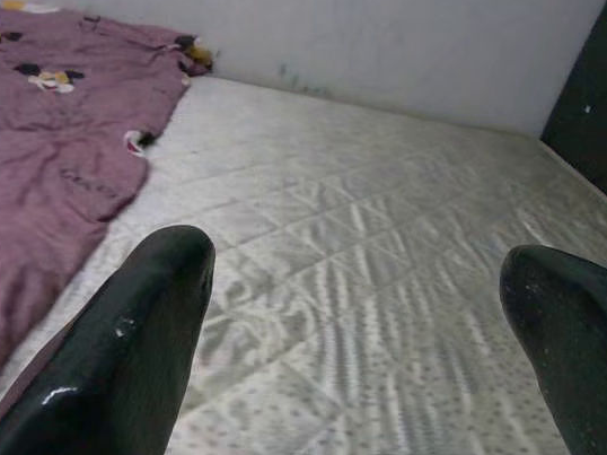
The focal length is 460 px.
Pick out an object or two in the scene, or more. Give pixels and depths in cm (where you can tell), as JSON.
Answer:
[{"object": "blanket", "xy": [32, 151], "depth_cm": 74.9}, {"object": "white wall", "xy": [393, 28]}]

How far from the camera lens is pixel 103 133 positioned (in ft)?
2.756

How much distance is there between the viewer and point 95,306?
0.070 metres

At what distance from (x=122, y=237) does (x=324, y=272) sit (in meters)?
0.285

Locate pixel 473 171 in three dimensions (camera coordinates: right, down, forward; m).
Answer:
(0.417, -0.138, 1.104)

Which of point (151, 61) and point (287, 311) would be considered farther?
point (151, 61)

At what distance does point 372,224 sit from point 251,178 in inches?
9.44

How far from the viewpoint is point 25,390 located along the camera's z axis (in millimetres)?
59

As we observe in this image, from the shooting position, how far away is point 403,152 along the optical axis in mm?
1113

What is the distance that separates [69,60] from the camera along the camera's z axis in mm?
1078

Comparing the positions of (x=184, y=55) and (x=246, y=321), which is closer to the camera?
(x=246, y=321)

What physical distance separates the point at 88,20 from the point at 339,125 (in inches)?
27.32

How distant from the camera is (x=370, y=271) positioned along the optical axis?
68.3 cm

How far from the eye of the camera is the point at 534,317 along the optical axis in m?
0.086

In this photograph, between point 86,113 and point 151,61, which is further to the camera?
point 151,61

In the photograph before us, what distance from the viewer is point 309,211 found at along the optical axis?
2.613 ft

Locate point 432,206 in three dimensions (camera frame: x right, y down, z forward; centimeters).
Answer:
(25.9, -4.2, 90.6)

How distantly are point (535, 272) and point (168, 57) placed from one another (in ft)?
4.180
